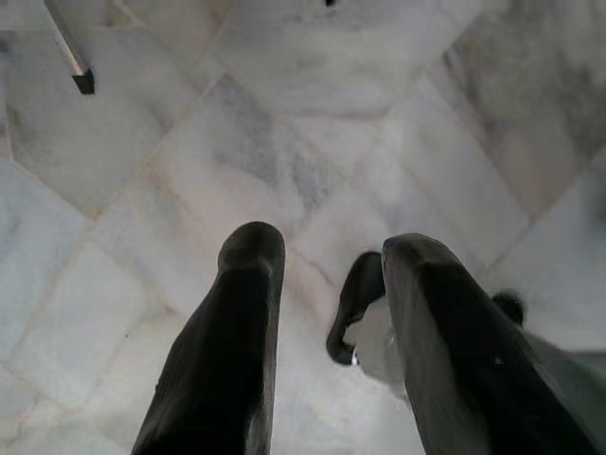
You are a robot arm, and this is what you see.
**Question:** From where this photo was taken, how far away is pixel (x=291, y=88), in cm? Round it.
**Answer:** around 64 cm

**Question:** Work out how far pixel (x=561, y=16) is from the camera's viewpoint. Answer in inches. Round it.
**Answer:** around 25 in

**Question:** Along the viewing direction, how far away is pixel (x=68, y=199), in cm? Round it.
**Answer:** around 64 cm

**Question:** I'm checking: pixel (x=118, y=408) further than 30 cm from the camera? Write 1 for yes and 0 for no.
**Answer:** 1

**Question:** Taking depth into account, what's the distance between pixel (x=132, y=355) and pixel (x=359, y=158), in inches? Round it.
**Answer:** around 20 in

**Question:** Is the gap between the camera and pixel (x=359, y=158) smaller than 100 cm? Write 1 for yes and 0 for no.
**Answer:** 1

